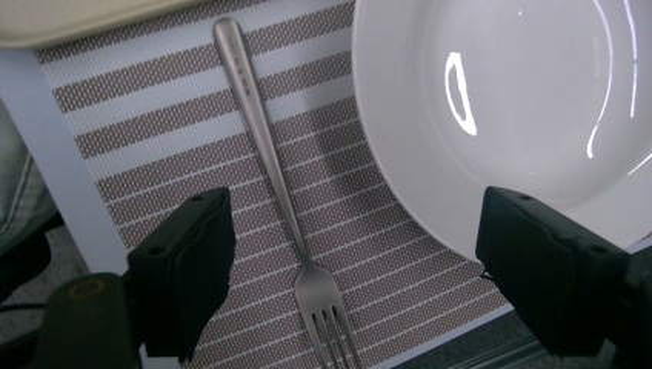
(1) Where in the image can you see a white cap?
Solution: I can't answer that: there isn't a white cap in the photo.
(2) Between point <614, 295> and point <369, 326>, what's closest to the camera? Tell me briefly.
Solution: That's point <614, 295>.
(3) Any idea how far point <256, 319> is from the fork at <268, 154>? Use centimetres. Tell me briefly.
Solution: Looks like 9.2 cm.
